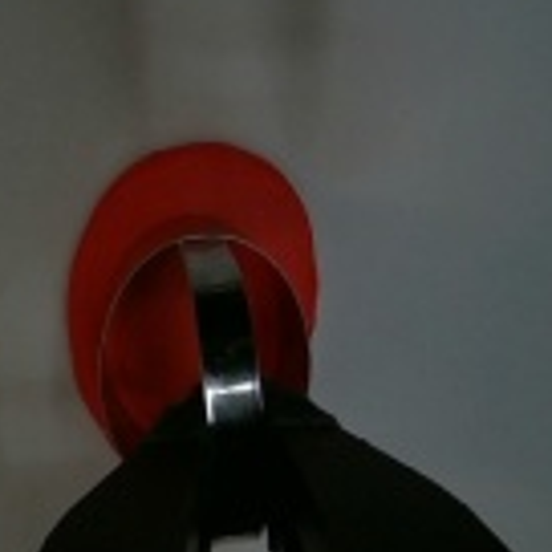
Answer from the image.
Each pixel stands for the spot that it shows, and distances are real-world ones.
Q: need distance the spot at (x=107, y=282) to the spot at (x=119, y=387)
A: Roughly 3cm.
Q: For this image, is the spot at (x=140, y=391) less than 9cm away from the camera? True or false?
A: False.
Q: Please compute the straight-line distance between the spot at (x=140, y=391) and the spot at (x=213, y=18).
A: Roughly 10cm.
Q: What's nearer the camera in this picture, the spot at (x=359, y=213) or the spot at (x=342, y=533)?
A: The spot at (x=342, y=533).
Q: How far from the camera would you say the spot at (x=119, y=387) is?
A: Roughly 21cm.
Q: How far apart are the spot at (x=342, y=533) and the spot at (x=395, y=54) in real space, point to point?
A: Roughly 17cm.
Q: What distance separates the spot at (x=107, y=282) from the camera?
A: Roughly 20cm.
